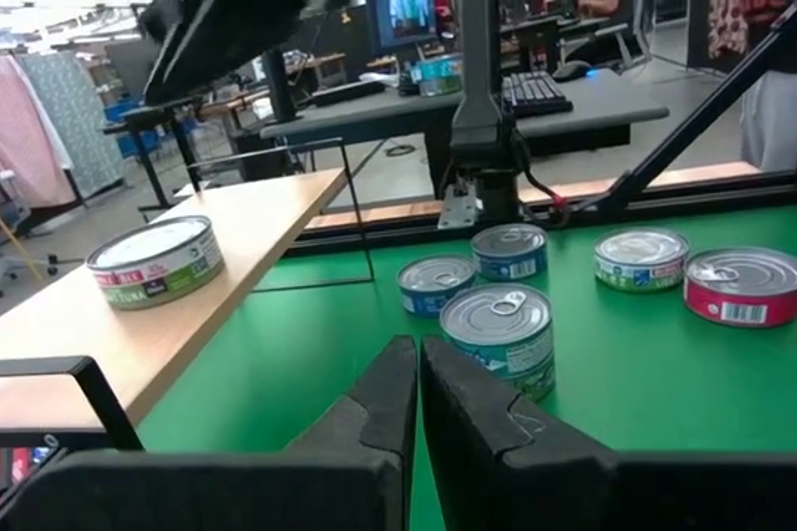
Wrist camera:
**Which way must the blue-labelled can near (496, 317) move to reach the silver-topped can near (746, 280), left or right?**
right

**With a forward move of 450 mm, do the fingertips end up beyond where they'd be level with the blue-labelled can near (496, 317)? Yes or no?**
yes

